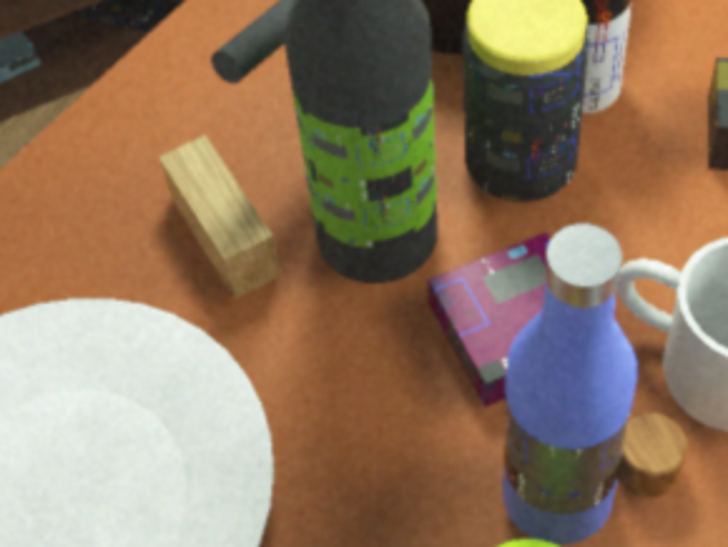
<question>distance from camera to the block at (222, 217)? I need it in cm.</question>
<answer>79.7</answer>
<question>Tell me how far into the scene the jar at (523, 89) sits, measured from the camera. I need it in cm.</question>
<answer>74.3</answer>
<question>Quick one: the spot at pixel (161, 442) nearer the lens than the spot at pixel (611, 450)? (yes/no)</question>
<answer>no</answer>
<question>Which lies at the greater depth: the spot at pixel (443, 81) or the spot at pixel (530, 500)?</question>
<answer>spot at pixel (443, 81)</answer>
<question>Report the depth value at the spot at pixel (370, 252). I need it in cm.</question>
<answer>78.6</answer>
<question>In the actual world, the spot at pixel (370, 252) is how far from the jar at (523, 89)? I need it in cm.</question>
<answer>13.3</answer>
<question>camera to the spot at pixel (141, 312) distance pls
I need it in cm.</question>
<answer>78.9</answer>
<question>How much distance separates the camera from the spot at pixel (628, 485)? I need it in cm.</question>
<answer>72.6</answer>
